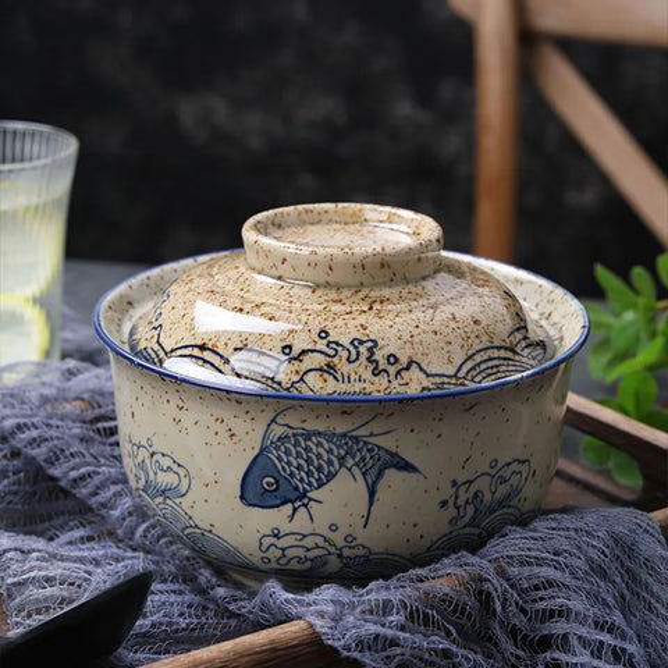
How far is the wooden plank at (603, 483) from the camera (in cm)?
75.0
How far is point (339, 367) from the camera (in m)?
0.637
